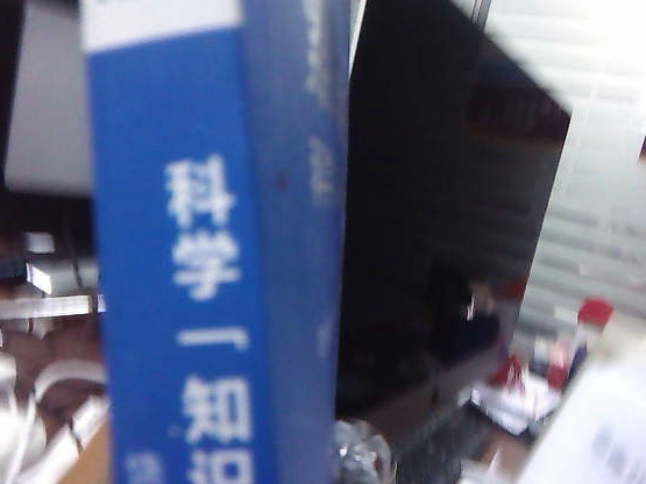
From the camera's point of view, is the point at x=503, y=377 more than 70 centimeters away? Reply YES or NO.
YES.
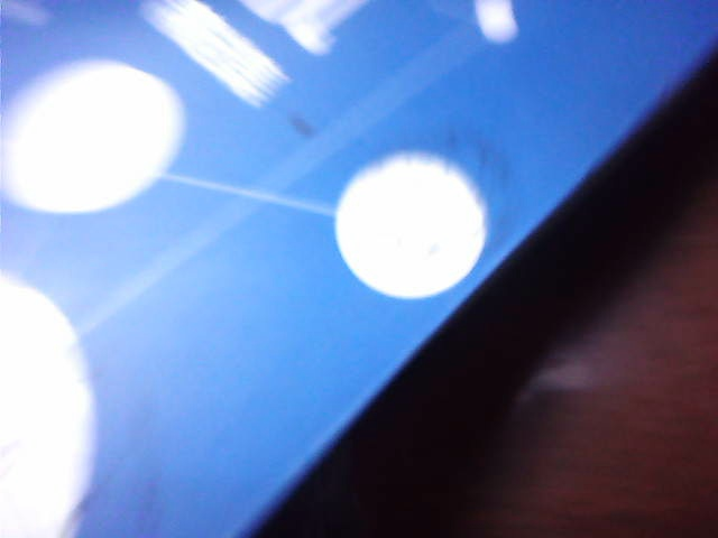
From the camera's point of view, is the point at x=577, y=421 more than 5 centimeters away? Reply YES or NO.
YES.
